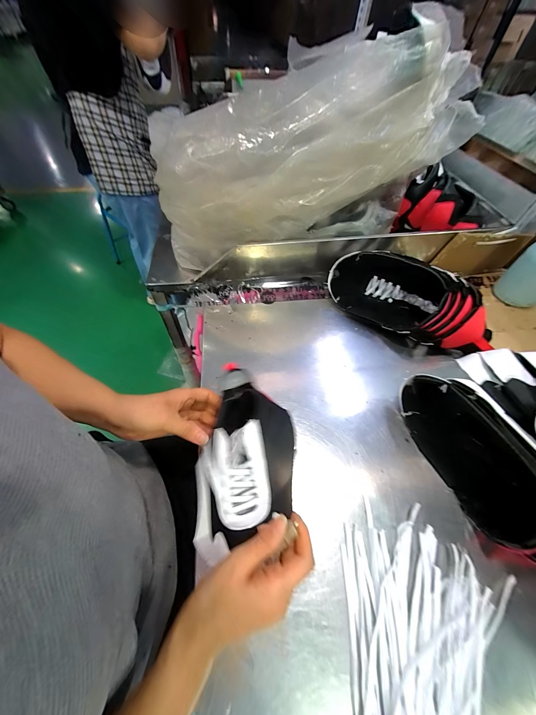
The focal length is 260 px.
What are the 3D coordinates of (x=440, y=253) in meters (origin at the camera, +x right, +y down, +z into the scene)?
(0.374, -0.230, 0.561)

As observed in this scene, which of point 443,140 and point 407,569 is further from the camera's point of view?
point 443,140

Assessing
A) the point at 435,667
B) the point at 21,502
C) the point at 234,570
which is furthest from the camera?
the point at 435,667

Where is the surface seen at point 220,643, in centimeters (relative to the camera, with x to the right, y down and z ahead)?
(-4.0, 23.1, 22.7)

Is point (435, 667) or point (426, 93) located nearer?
point (435, 667)

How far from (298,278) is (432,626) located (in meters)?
0.548

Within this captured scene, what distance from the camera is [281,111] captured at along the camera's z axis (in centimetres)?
36.2

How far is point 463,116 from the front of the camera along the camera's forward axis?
45.1 centimetres

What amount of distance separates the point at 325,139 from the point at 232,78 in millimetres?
1303

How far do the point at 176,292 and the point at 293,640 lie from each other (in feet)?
1.902

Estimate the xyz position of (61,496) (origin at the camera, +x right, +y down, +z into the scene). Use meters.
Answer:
(-0.147, 0.096, 0.186)

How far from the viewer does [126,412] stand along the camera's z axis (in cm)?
30.9

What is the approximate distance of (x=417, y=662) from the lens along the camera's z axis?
10.70 inches

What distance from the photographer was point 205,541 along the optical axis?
308mm

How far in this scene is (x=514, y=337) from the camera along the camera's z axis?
518mm

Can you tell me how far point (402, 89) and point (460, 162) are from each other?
489 mm

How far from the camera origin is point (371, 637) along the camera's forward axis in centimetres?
28.6

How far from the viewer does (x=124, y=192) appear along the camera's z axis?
96.4 cm

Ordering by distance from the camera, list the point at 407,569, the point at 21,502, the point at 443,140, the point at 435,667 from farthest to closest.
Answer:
the point at 443,140 > the point at 407,569 > the point at 435,667 > the point at 21,502

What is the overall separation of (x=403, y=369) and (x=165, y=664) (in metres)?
0.469

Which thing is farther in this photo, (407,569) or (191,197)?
(191,197)

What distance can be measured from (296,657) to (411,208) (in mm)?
856

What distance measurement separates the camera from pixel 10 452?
17.8 cm
